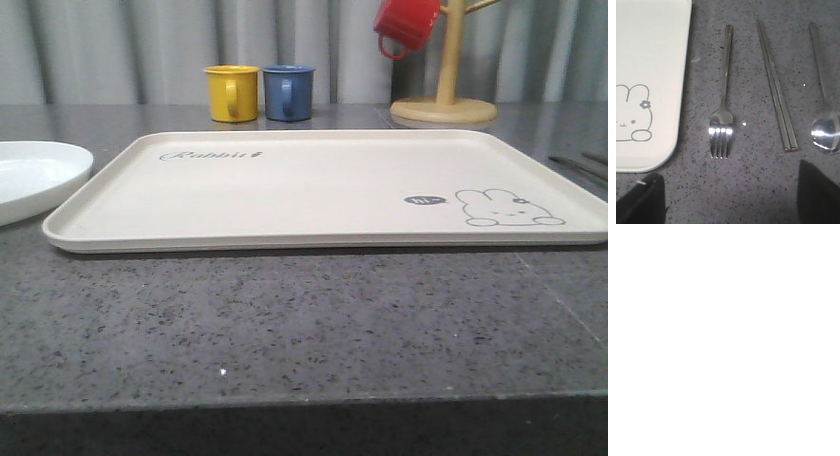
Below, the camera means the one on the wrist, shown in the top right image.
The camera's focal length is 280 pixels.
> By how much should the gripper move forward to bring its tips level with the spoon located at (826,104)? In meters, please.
0.196 meters more.
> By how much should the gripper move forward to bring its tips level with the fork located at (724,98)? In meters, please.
0.200 meters more.
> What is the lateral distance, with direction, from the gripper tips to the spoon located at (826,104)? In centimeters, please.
Approximately 10.5 centimeters to the right.
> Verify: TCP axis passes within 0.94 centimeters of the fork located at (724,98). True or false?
false
